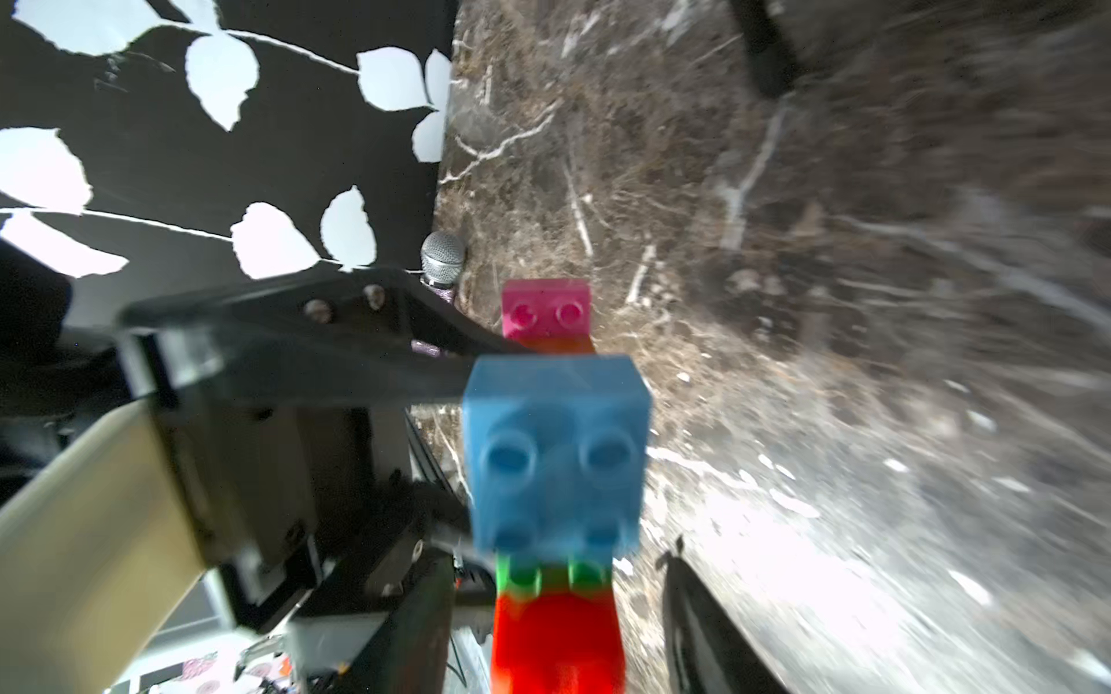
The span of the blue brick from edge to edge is 33 mm.
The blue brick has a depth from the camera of 69 mm.
